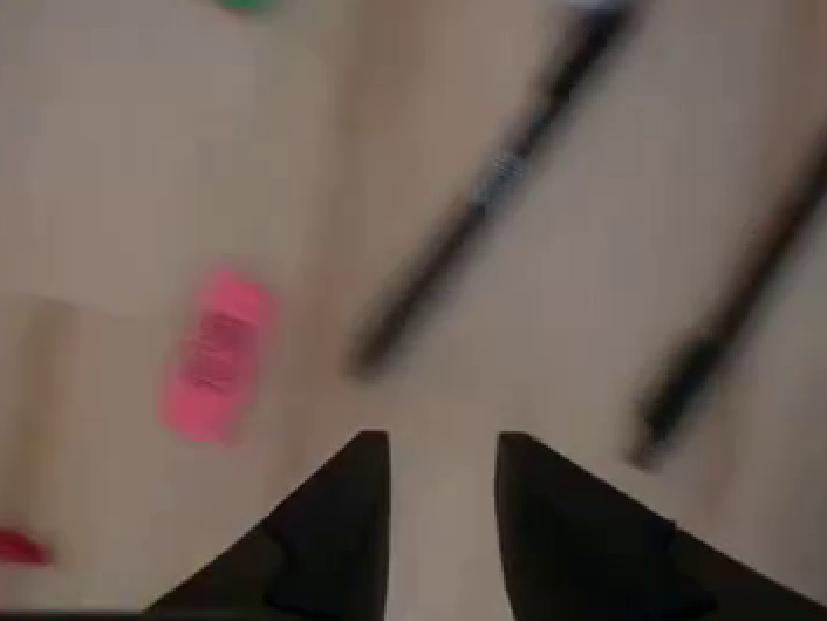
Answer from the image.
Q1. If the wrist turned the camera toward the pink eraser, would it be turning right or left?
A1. left

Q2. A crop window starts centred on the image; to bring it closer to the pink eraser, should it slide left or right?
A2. left

